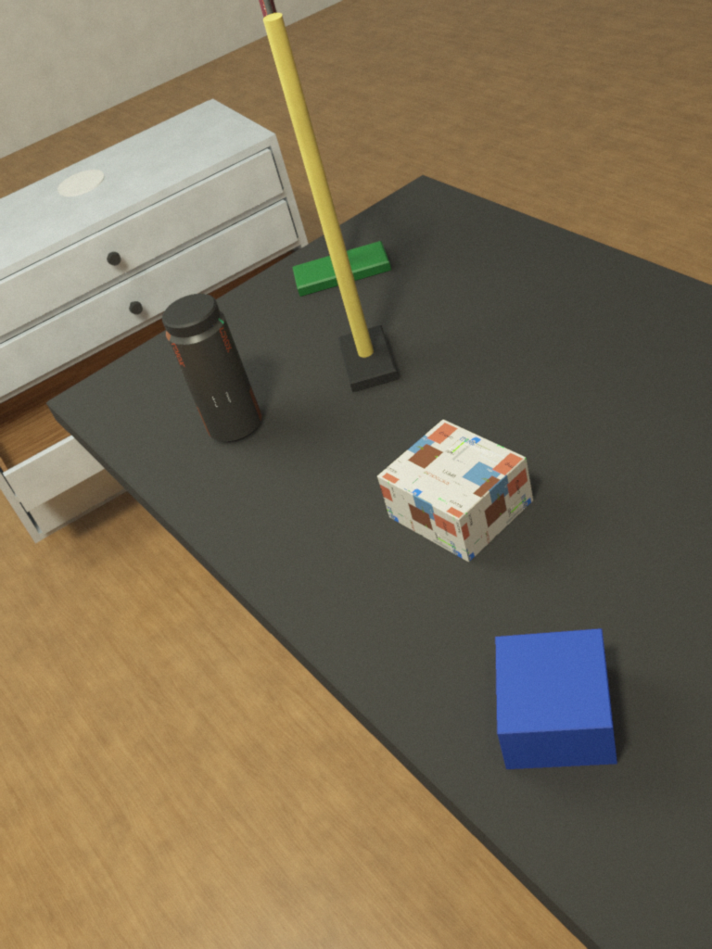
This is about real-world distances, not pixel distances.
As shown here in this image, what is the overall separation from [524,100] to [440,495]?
9.126 feet

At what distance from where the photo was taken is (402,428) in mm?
1063

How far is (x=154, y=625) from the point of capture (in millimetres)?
2069

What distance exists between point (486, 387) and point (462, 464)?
0.591 ft

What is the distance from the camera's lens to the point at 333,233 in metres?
1.038

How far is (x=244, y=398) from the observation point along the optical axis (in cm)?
108.1

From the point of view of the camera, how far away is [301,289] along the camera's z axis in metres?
1.278

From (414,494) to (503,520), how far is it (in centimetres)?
8.4

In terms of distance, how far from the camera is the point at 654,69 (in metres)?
3.308

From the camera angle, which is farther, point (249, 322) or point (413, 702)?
point (249, 322)

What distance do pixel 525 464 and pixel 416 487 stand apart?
0.096 meters

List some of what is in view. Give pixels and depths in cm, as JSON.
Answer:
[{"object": "box", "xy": [553, 700], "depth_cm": 73.8}]

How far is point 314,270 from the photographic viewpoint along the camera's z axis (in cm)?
129.6

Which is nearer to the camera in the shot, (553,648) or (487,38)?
(553,648)

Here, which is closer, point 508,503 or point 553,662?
point 553,662

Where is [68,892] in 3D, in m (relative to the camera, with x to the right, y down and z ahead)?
(-0.461, 0.671, 1.686)

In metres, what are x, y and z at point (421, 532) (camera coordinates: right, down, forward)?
(0.059, 0.052, 0.945)

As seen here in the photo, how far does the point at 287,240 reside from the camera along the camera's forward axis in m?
2.271
